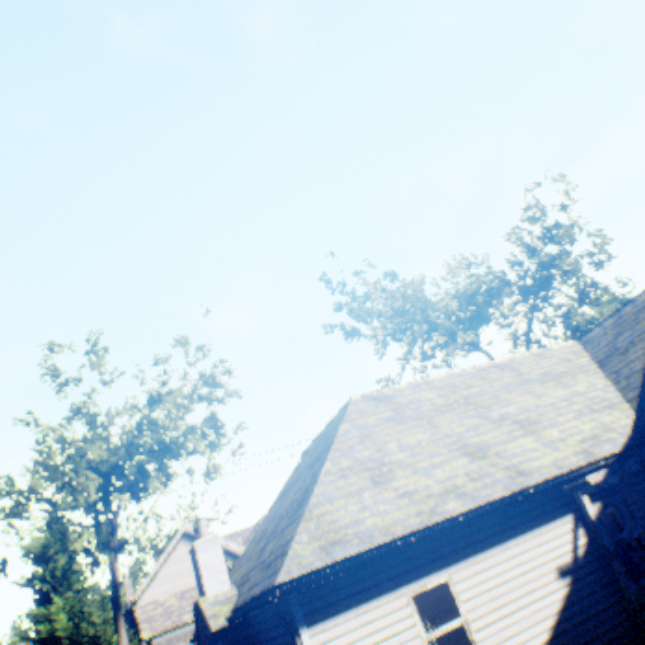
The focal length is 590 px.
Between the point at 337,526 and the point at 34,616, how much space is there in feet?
124

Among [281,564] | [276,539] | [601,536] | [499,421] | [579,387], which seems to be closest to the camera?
[281,564]

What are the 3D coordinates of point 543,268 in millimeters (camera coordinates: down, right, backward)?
(-3571, 14276, -37905)

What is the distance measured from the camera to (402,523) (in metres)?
12.2

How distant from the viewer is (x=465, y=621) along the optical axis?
1172cm

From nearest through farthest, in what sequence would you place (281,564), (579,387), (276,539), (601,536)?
(281,564) → (601,536) → (276,539) → (579,387)

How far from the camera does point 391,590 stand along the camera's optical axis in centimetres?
1155

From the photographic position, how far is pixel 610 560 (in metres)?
13.1

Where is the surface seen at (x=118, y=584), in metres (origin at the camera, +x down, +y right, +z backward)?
(11.06, -8.72, -26.95)

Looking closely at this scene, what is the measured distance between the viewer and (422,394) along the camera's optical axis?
18.8 meters

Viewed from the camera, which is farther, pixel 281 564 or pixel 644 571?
pixel 644 571

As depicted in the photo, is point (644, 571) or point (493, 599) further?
point (644, 571)

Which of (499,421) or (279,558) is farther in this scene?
(499,421)

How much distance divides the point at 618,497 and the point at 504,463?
266cm

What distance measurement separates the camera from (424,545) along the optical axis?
39.8 ft

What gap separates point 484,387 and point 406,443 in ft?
15.2

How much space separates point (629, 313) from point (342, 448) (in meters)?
11.5

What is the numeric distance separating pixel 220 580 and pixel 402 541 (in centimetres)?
566

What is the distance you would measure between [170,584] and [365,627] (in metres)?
47.5

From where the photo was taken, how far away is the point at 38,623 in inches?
1615

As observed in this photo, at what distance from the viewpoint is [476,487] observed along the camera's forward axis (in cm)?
1325

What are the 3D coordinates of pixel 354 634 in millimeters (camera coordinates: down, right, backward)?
(5380, 568, -11010)

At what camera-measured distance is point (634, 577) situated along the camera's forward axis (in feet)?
43.6
